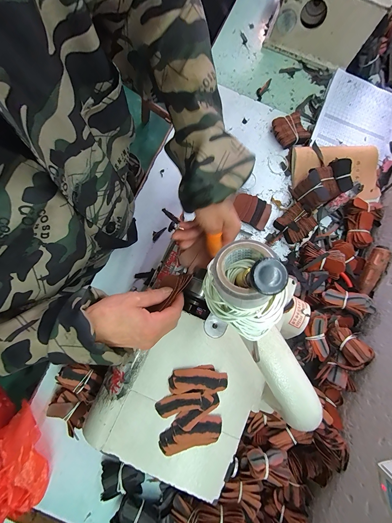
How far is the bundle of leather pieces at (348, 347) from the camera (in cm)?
41.4
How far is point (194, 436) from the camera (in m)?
0.318
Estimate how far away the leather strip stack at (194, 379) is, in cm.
33.1
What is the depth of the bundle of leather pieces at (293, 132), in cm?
56.1
